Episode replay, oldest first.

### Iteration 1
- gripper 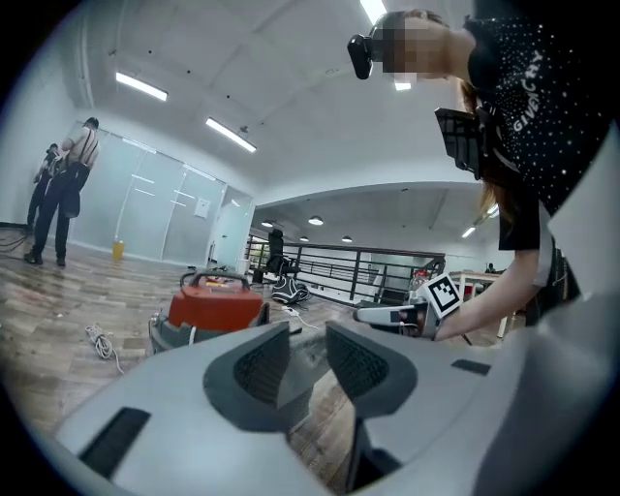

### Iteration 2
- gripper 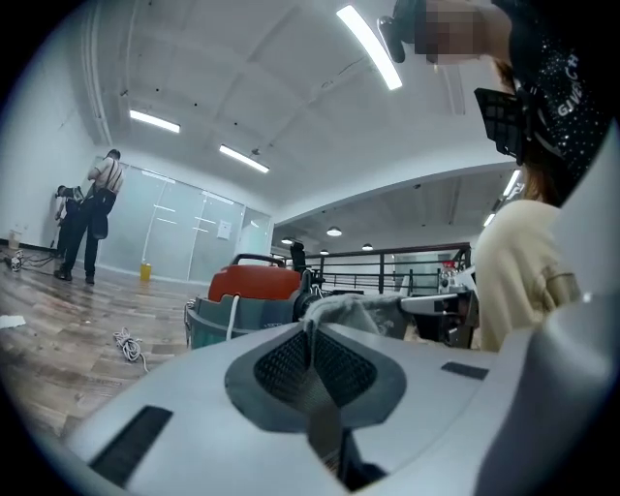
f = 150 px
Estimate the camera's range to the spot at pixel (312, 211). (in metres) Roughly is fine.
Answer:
It's 3.8 m away.
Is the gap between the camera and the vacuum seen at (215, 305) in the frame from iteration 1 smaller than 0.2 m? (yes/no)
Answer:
no
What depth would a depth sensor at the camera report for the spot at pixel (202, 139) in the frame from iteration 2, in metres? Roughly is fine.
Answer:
2.8 m.
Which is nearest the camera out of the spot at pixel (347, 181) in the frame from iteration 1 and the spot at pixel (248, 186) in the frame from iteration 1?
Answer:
The spot at pixel (347, 181) in the frame from iteration 1 is closer to the camera.
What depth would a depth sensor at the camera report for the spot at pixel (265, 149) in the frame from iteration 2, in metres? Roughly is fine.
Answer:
It's 3.5 m away.
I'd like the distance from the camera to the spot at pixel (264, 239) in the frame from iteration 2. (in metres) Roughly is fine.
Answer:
It's about 4.6 m away.
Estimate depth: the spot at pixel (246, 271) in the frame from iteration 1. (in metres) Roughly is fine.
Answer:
Its depth is about 3.8 m.
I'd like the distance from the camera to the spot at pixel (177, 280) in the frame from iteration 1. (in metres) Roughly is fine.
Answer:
I'd say 1.7 m.
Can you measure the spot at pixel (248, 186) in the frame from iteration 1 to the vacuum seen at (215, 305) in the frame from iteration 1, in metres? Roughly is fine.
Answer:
Roughly 4.8 m in a straight line.
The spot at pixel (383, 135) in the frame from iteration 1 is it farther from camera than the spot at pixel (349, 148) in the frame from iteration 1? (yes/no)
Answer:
no
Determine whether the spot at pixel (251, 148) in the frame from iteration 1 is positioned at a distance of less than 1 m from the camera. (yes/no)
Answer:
no
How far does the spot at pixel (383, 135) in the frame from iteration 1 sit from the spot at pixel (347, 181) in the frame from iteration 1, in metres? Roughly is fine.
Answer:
The distance is about 1.3 m.
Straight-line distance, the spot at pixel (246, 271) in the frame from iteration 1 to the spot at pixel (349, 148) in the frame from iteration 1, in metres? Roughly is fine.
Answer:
My estimate is 4.0 m.
